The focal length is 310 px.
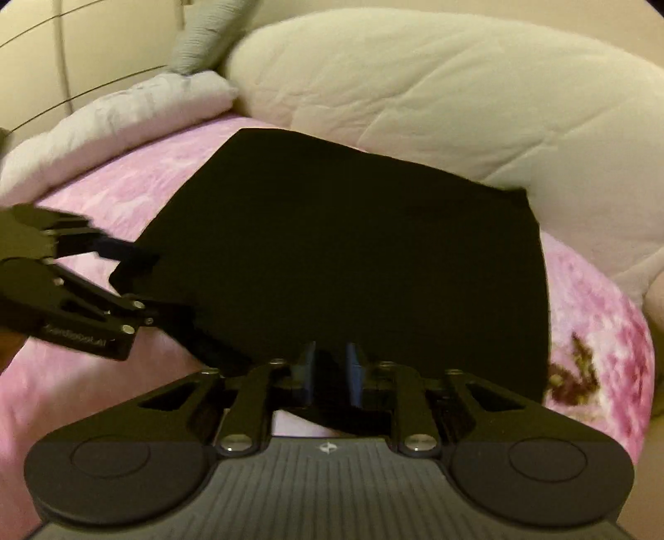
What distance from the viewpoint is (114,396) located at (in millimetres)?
172

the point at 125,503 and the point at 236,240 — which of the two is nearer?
the point at 125,503

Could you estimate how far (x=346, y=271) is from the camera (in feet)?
0.679

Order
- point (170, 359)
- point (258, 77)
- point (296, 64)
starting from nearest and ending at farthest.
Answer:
point (170, 359) → point (296, 64) → point (258, 77)

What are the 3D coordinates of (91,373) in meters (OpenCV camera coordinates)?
(-0.184, 0.073, 0.185)

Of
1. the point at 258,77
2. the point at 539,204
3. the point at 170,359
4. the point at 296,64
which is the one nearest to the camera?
the point at 170,359

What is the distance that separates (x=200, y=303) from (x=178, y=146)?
539 mm

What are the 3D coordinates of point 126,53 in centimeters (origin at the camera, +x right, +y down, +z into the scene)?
(-120.7, -137.5, 119.8)

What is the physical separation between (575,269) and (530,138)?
5.52 inches

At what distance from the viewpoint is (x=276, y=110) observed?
60.8cm

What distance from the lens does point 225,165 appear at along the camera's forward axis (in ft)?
0.901

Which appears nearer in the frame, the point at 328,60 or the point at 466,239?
the point at 466,239

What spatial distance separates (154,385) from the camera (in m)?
0.180

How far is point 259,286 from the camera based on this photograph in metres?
0.204

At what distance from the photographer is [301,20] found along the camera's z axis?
1.663ft

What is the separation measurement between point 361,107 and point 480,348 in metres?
0.391

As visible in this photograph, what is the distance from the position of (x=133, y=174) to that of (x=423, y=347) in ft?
1.957

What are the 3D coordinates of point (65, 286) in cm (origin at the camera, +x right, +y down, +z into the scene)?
(-15.3, 0.3, 13.5)

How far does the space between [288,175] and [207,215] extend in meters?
0.079

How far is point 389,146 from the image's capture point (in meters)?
0.401

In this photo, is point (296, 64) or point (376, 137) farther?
point (296, 64)

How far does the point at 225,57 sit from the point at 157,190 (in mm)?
594

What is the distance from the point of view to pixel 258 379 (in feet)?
0.286
